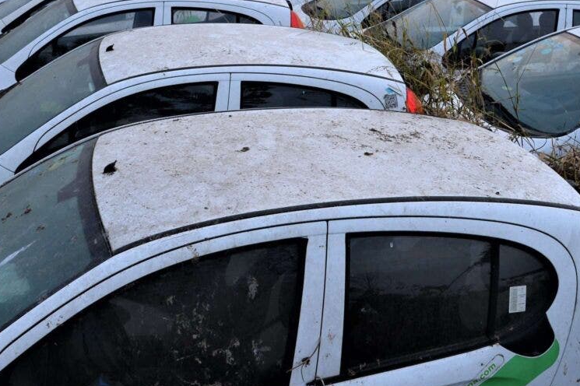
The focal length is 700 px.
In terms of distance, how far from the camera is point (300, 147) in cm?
272

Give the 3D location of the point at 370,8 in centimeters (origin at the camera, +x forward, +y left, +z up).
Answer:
(661, -76, 175)

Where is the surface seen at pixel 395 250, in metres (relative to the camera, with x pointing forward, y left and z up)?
(2.35, -0.35, -0.19)

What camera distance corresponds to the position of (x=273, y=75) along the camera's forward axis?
4.23 m

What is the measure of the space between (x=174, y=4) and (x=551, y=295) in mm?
4264

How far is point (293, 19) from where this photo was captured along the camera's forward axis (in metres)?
6.06

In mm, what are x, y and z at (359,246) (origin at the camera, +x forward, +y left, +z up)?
(2304, -222, -172)

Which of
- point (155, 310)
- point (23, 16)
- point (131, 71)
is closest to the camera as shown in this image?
point (155, 310)

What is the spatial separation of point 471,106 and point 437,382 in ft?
9.36

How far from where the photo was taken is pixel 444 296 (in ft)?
7.95

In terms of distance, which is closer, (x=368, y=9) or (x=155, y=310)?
(x=155, y=310)

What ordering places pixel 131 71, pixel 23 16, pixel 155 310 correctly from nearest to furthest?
1. pixel 155 310
2. pixel 131 71
3. pixel 23 16

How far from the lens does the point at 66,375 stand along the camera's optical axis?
2119 millimetres

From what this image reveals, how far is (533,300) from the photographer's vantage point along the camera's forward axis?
8.27 ft

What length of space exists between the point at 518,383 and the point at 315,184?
97cm

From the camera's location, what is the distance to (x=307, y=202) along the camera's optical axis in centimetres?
230

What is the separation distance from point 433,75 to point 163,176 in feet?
10.7

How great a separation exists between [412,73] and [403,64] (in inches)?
5.5

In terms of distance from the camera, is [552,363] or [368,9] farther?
[368,9]

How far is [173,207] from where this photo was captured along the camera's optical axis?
230cm

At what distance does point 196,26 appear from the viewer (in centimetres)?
486

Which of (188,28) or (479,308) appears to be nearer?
(479,308)

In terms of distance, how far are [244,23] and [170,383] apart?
368 cm
